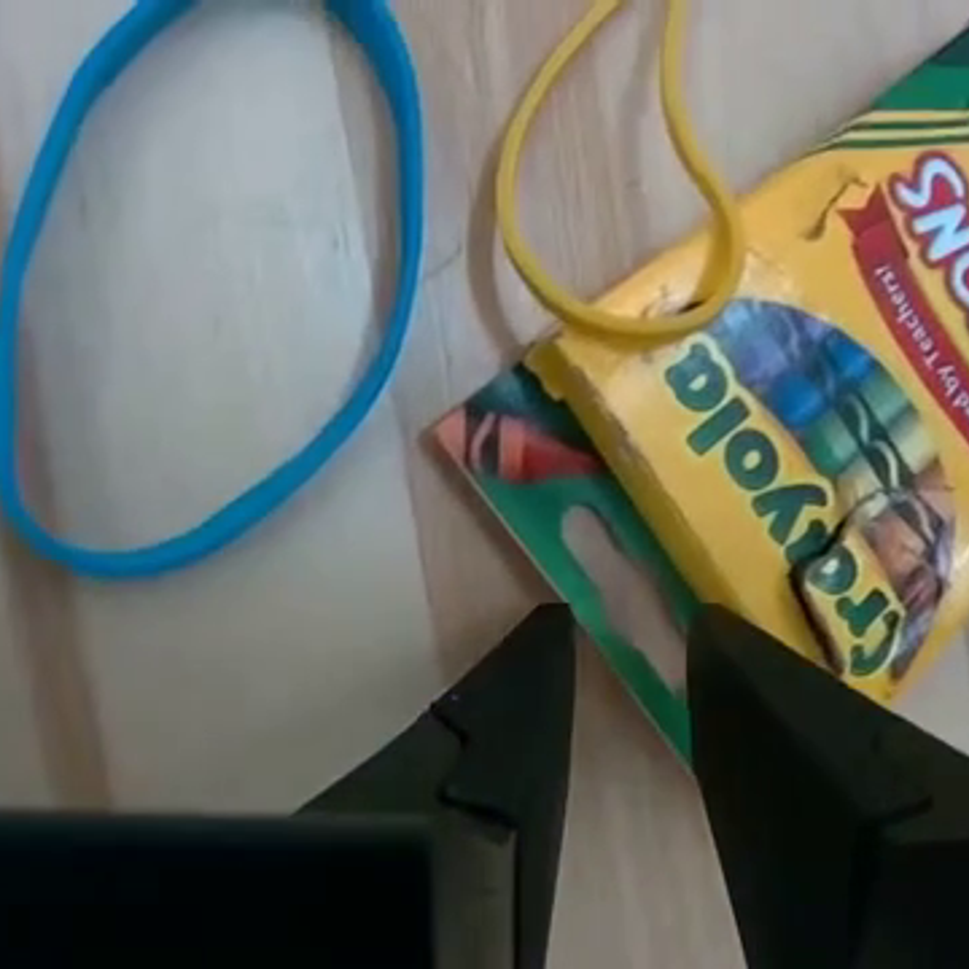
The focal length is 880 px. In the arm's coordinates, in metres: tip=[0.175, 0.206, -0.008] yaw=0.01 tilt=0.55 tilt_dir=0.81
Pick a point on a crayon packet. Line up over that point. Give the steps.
Crayon packet: at (854, 445)
Spot straight below the gripper: (631, 635)
Error right in the picture ≈ 0.026 m
Error up in the picture ≈ 0.025 m
Picture right, in the arm's axes = (cos(yaw), sin(yaw)) = (cos(0.01), sin(0.01)) = (1.000, 0.010)
Picture up, in the arm's axes = (-sin(yaw), cos(yaw)) = (-0.010, 1.000)
Move = error right × picture right + error up × picture up = 0.026 × (1.000, 0.010) + 0.025 × (-0.010, 1.000) = (0.026, 0.025) m
New position = tip + move = (0.175, 0.206) + (0.026, 0.025) = (0.201, 0.231) m
Distance to move = √(0.026² + 0.025²) = 0.036 m
Lined up to begin with (within 0.02 m)? 0.036 ≥ 0.02, so no
